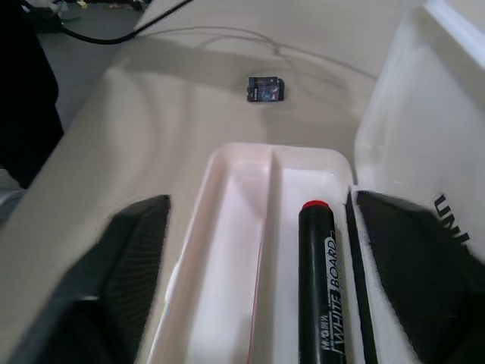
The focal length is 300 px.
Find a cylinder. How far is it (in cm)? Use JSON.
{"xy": [317, 280], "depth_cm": 12.7}
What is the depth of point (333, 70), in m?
0.263
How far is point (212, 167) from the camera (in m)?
0.183
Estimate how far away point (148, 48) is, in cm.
29.6
